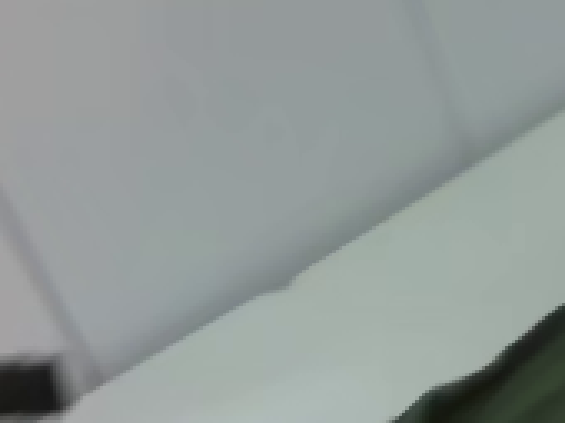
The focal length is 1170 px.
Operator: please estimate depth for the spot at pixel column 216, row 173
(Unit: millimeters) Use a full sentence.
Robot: The camera sees the spot at pixel column 216, row 173 at a depth of 922 millimetres.
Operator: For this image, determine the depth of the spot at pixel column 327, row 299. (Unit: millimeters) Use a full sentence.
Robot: The distance from the camera to the spot at pixel column 327, row 299 is 848 millimetres.
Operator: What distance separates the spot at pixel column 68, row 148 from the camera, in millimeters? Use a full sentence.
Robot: Relative to the camera, the spot at pixel column 68, row 148 sits at a depth of 867 millimetres.
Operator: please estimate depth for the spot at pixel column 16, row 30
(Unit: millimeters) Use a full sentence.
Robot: Along the camera's viewing axis, the spot at pixel column 16, row 30 is 839 millimetres out.
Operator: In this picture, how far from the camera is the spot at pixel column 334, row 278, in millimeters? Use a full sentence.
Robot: The estimated depth of the spot at pixel column 334, row 278 from the camera is 879 millimetres.
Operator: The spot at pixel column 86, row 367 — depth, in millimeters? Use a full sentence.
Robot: The spot at pixel column 86, row 367 is at a depth of 897 millimetres.
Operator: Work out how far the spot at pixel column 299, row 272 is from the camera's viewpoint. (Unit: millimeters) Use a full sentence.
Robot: Seen from the camera, the spot at pixel column 299, row 272 lies at a depth of 965 millimetres.
